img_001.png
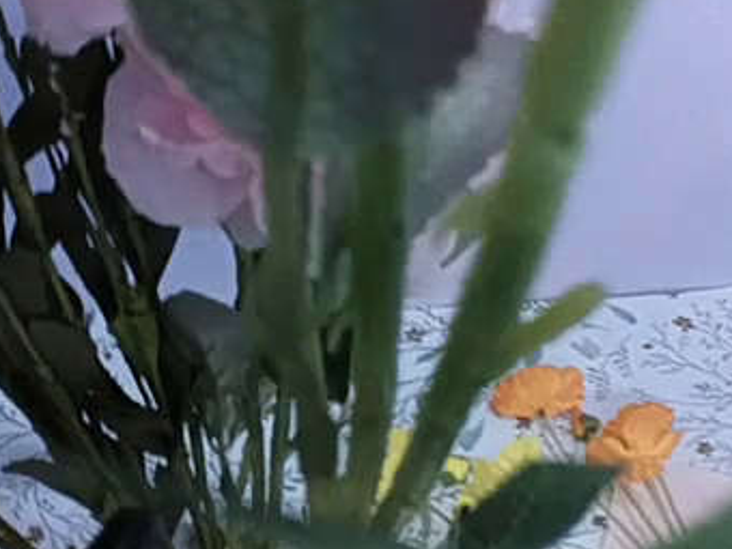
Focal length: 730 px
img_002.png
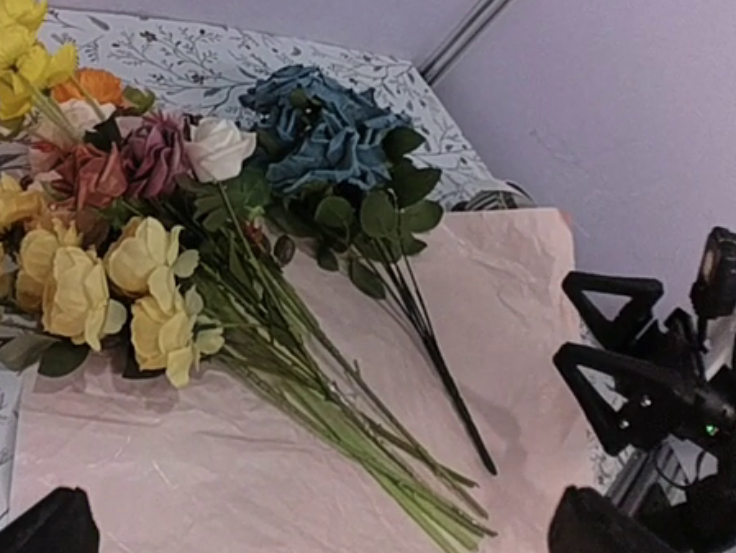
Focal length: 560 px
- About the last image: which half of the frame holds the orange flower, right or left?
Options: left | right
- left
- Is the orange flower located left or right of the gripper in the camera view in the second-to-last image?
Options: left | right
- right
